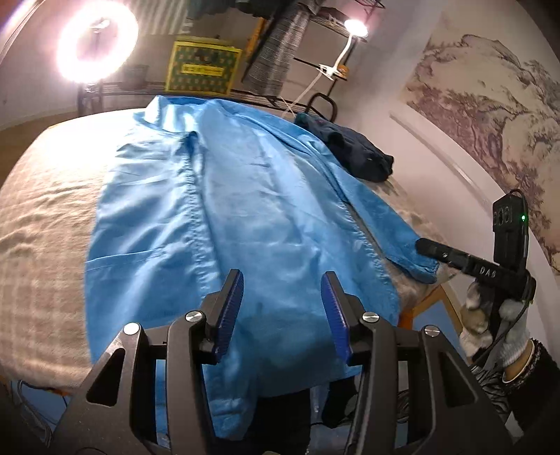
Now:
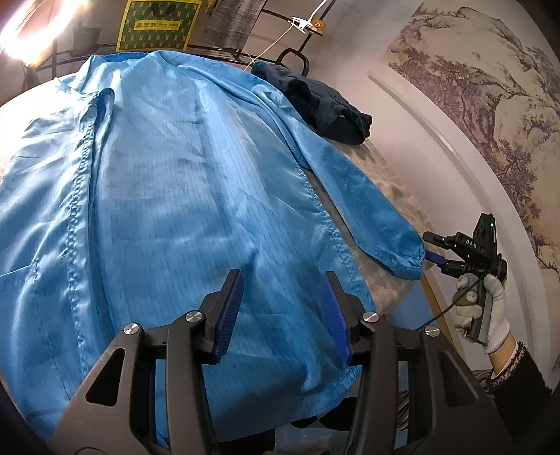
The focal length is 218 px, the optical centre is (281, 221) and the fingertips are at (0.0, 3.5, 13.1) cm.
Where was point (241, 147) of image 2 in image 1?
[303, 185]
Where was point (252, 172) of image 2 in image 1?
[313, 202]
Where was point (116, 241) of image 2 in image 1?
[228, 240]
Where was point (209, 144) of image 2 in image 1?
[278, 183]
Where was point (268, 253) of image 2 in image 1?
[328, 254]
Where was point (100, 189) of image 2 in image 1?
[210, 206]
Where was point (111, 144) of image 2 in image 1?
[209, 176]
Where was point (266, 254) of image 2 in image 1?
[327, 254]
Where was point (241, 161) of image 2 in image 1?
[304, 195]
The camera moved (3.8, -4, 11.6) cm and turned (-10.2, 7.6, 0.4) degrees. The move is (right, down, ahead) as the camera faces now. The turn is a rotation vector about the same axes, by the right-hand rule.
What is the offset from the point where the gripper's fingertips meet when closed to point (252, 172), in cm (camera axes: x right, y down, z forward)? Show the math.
In image 1: (313, 202)
Lens distortion: small
Without the rotation = (313, 202) rotated by (10.2, -7.6, -0.4) degrees = (284, 162)
Disparity in x = 284 − 252 = 32 px
Pixels from centre = 284 − 281 = 3 px
Depth = (focal length × move right − pixels from centre × move ahead) ÷ disparity = (218 × 3.8 − 3 × 11.6) ÷ 32 = (828.4 − 34.8) ÷ 32 = 793.6 ÷ 32 = 24.8 cm
Right of the camera ≈ -3.4 cm
Down from the camera ≈ -5.7 cm
Offset = (right, down, depth) − fingertips = (-3.4, -5.7, 24.8) − (0.0, 3.5, 13.1) = (-3.4, -9.2, 11.7) cm
Is that point where the fingertips would close? no
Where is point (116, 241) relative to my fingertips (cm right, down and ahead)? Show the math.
In image 1: (228, 240)
Lens distortion: too large to triangulate
Depth ≈ 14.9 cm
Right of the camera ≈ -14.4 cm
Down from the camera ≈ 1.7 cm
Offset = (right, down, depth) − fingertips = (-14.4, 1.7, 14.9) − (0.0, 3.5, 13.1) = (-14.4, -1.8, 1.8) cm
Is that point where the fingertips would close? no
